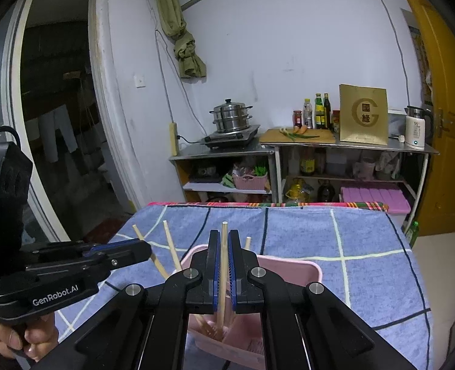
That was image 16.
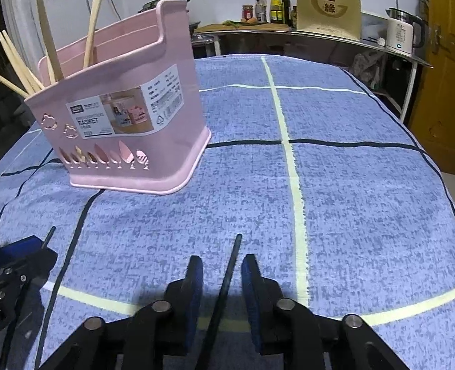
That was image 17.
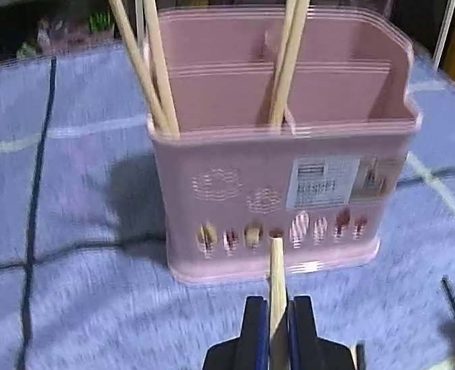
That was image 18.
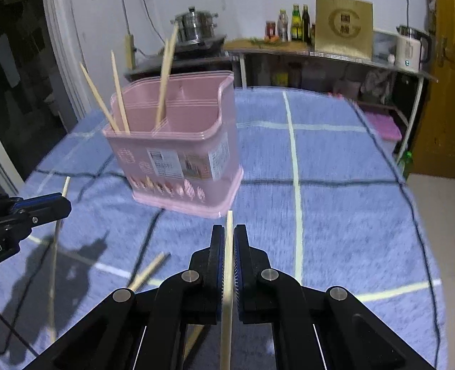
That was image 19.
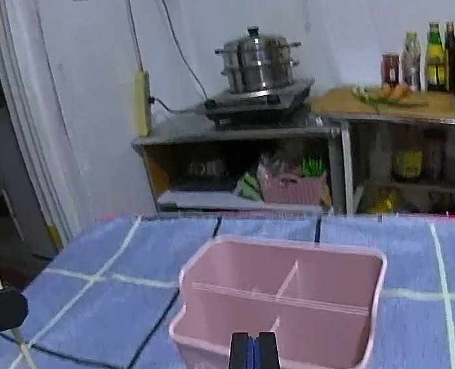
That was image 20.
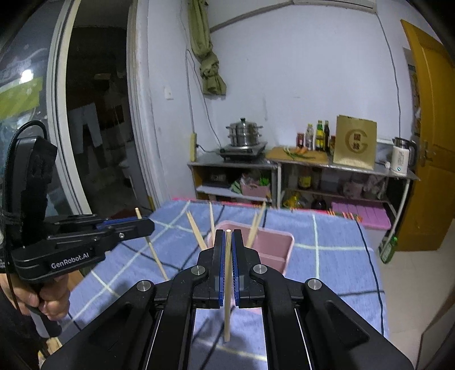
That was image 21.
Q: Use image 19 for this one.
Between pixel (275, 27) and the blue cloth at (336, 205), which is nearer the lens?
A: the blue cloth at (336, 205)
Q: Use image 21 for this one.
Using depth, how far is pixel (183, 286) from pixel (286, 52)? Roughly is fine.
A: about 1.7 m
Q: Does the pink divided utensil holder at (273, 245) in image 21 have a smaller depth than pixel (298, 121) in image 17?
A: no
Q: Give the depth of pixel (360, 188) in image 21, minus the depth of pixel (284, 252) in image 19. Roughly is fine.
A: 0.9 m
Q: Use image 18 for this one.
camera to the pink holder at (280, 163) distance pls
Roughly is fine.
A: about 0.2 m
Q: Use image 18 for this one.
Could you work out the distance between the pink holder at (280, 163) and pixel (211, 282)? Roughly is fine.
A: about 0.1 m
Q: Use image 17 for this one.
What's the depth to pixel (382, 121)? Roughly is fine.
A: about 0.2 m
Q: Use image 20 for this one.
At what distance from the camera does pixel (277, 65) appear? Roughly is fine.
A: about 1.3 m
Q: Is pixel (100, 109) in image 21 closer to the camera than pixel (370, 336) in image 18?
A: no
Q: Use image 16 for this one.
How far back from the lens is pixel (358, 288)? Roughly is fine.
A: about 0.2 m
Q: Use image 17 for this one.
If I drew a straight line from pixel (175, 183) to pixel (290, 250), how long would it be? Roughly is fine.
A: about 0.1 m
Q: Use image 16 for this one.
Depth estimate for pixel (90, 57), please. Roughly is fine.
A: about 0.8 m
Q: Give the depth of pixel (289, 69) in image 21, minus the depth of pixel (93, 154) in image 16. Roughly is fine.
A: -1.4 m
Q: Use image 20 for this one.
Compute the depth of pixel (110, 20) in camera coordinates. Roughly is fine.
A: about 1.3 m
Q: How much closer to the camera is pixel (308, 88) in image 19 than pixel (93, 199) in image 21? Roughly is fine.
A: 1.3 m
